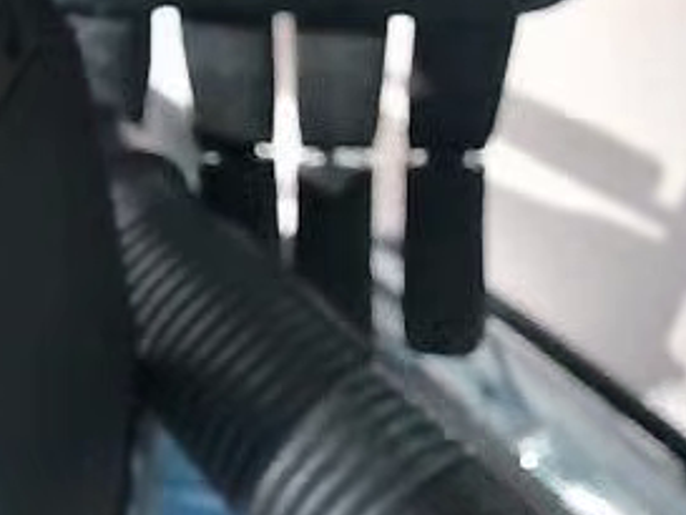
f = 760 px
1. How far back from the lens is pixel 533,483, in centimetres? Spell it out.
nine centimetres
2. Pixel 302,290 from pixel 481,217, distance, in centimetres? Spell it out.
six centimetres
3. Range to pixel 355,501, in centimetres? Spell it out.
eight centimetres
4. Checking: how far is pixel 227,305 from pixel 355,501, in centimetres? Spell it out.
three centimetres
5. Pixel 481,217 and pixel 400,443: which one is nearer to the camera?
pixel 400,443
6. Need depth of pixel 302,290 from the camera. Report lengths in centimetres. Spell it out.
ten centimetres
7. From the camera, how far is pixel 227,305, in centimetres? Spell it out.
nine centimetres
